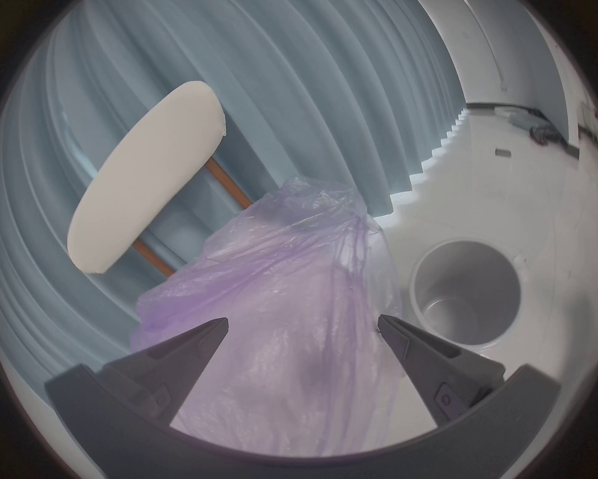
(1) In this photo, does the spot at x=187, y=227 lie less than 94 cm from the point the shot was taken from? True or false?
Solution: True
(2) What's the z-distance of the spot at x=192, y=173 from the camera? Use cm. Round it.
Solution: 30
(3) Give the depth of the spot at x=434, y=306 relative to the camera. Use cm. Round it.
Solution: 37
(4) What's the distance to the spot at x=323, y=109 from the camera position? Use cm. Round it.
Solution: 46
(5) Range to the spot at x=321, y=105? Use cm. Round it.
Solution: 45
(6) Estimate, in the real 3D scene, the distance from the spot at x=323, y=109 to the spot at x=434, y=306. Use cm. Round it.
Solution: 73
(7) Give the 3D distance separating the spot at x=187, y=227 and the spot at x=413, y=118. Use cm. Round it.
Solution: 117
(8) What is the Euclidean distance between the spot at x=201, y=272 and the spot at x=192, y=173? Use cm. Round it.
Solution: 25
